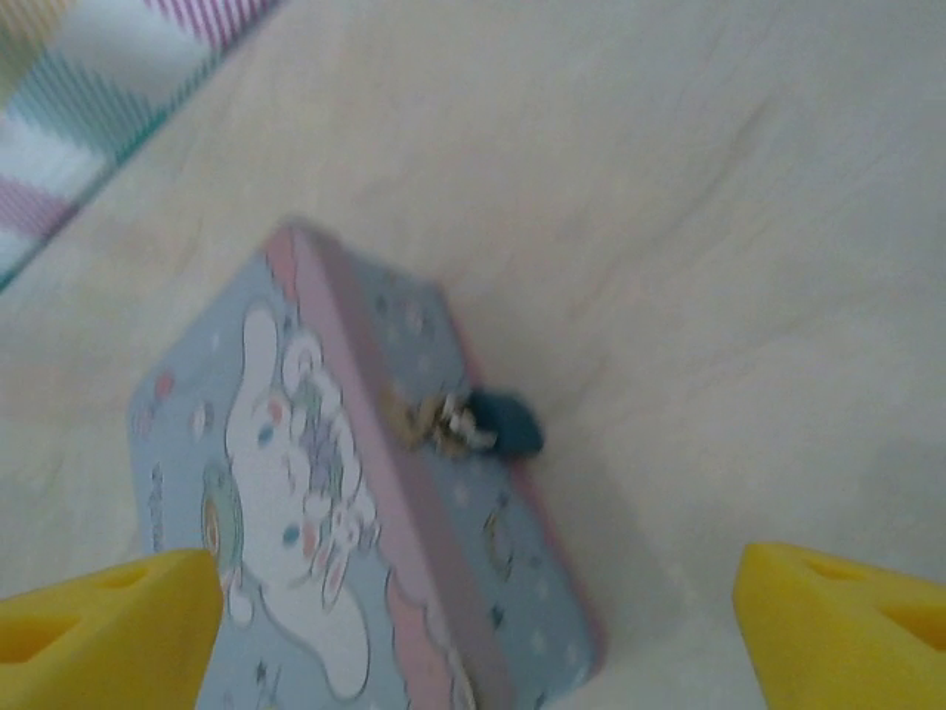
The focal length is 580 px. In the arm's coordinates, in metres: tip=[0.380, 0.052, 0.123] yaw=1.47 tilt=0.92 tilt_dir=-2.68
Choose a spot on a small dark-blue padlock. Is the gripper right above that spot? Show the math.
Small dark-blue padlock: pixel (500, 423)
Spot straight below the gripper: (676, 548)
Offset right in the picture ≈ -0.048 m
Offset up in the picture ≈ 0.040 m
Picture right, in the arm's axes = (cos(yaw), sin(yaw)) = (cos(1.47), sin(1.47)) = (0.101, 0.995)
Picture up, in the arm's axes = (-sin(yaw), cos(yaw)) = (-0.995, 0.101)
Move = offset right × picture right + offset up × picture up = -0.048 × (0.101, 0.995) + 0.040 × (-0.995, 0.101) = (-0.045, -0.044) m
New position = tip + move = (0.380, 0.052) + (-0.045, -0.044) = (0.335, 0.008) m
Length of the move = √((-0.045)² + (-0.044)²) = 0.063 m
Lined up (within 0.02 m)? 0.063 ≥ 0.02, so no
